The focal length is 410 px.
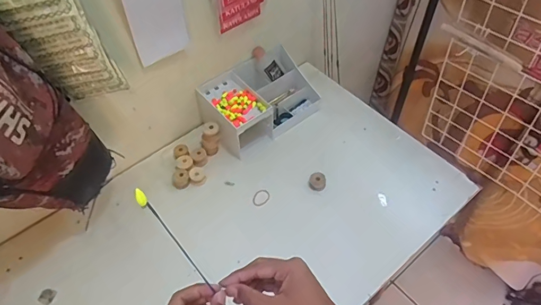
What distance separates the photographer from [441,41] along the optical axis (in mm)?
1074

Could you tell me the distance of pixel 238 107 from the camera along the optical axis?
31.87 inches

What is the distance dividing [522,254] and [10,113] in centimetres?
133.4

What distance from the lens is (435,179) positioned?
79.4 cm

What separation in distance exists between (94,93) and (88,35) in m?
0.141

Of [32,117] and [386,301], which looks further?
[386,301]

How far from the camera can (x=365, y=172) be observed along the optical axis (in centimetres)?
81.4

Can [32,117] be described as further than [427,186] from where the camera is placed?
No

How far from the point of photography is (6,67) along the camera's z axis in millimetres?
465

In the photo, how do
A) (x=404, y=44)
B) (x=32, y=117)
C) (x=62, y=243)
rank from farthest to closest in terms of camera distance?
(x=404, y=44) → (x=62, y=243) → (x=32, y=117)

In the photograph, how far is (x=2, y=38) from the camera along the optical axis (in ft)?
1.482

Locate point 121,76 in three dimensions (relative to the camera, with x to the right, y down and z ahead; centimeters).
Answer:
(-22.9, -11.6, 62.3)

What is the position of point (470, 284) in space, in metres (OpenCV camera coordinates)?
(0.661, 0.436, 1.345)

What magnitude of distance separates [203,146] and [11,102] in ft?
1.324

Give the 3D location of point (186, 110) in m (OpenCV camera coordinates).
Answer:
(-0.178, -0.088, 0.862)

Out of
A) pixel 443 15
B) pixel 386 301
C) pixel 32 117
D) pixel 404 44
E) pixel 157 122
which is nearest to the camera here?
pixel 32 117

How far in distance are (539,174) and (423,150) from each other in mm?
371

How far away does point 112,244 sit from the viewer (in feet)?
2.447

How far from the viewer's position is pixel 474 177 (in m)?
1.172

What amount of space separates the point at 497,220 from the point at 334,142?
68.9cm

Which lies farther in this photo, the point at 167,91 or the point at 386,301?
the point at 386,301

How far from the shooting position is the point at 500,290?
1.336 meters

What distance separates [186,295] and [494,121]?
0.859 metres
